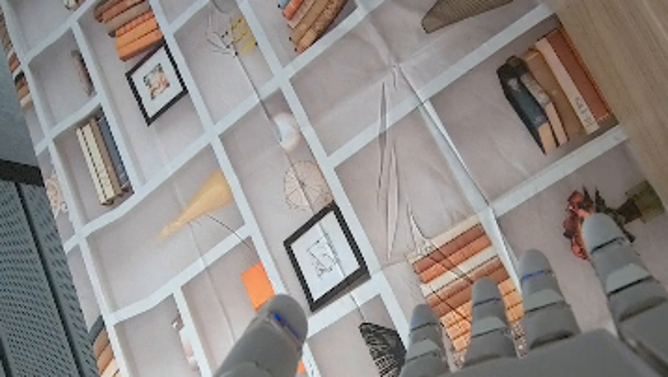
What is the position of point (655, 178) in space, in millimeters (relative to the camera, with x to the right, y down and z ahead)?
(362, -12, 430)

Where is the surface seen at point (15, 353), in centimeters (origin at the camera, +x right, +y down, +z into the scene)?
(-91.3, 45.1, 128.7)

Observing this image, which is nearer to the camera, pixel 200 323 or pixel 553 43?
pixel 553 43

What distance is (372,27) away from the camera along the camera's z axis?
24.05 inches

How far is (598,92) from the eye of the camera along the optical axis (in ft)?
1.58

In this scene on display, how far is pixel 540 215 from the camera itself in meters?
0.47

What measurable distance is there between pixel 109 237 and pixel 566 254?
711 mm

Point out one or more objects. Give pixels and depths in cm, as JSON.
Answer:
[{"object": "framed pictures", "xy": [327, 258], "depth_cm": 56.8}]

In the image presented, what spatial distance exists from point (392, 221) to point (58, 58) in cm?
72.4

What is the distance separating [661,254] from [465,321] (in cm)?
23.2

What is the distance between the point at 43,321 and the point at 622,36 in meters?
1.64

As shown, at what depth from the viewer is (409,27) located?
586 mm

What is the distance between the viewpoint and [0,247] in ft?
4.73

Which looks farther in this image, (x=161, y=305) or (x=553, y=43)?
(x=161, y=305)

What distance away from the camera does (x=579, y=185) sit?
1.526 feet

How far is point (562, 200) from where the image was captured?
1.536 feet

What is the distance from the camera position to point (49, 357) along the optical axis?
4.425 ft
